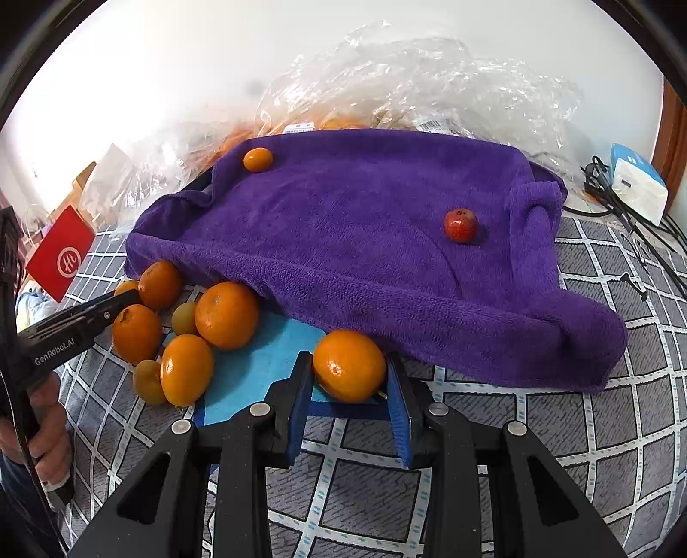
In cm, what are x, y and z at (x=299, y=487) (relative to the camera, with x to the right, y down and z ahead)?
(-2.2, 8.5, 9.2)

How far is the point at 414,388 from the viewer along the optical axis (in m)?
0.088

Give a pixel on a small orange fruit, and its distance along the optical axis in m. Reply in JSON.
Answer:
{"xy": [258, 159], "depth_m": 0.270}

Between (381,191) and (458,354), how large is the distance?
155mm

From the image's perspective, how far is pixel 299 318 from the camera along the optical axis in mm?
142

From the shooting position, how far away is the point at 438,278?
0.473 ft

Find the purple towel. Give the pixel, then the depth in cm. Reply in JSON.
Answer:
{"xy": [352, 241], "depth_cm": 17.7}

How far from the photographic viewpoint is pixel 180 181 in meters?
0.282

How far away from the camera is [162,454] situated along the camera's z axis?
0.159ft

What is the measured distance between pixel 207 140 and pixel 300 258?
1.024 ft

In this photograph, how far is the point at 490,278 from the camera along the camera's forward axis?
0.140 meters

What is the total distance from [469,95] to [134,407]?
44.1 centimetres

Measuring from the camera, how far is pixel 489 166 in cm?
20.1

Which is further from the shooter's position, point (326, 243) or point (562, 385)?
point (326, 243)

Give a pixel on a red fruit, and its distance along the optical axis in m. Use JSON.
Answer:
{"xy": [460, 225], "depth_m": 0.149}

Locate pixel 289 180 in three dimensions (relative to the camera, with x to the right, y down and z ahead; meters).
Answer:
(-0.060, -0.115, 0.251)

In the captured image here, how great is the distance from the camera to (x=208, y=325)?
0.415ft

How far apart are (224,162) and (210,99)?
0.856 feet

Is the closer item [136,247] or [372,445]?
[372,445]

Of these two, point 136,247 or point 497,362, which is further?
point 136,247
